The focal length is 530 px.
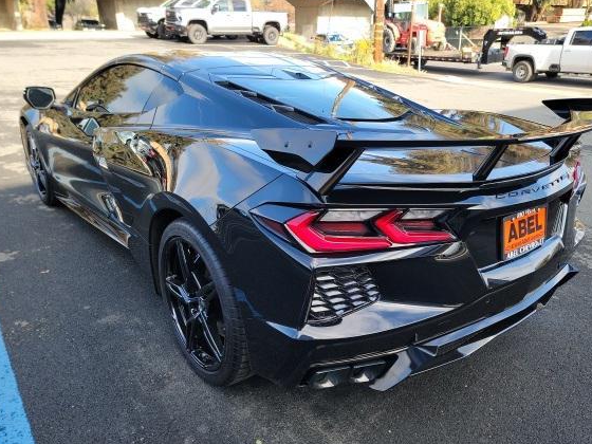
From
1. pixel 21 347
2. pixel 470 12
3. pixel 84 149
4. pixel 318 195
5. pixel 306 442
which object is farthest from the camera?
pixel 470 12

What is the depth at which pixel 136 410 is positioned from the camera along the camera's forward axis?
2456 mm

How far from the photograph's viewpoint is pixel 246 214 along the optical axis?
2.13m

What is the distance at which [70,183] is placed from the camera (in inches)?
165

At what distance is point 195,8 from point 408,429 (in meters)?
24.3

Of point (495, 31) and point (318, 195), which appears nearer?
point (318, 195)

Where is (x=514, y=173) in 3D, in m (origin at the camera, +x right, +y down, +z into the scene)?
(0.93, -0.20, 2.24)

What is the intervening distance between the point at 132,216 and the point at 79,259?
42.8 inches

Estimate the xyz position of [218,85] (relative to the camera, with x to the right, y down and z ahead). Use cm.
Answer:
(-44, -77, 304)

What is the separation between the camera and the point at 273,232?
2.01m

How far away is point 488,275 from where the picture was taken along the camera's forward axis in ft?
7.15

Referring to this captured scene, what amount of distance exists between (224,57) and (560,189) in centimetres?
228

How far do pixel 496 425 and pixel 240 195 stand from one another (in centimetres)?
156

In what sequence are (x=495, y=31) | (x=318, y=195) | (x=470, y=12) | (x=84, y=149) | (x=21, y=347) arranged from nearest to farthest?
(x=318, y=195) → (x=21, y=347) → (x=84, y=149) → (x=495, y=31) → (x=470, y=12)

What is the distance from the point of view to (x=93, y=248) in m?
4.17

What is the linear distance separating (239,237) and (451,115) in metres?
1.92

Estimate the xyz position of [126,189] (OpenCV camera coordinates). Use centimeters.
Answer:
(-100, -19, 316)

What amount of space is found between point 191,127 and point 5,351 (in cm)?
157

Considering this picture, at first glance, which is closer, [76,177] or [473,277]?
[473,277]

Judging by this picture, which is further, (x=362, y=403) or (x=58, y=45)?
(x=58, y=45)

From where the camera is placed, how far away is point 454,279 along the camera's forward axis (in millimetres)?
2062

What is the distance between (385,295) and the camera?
78.2 inches

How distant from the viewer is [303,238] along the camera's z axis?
6.30 feet
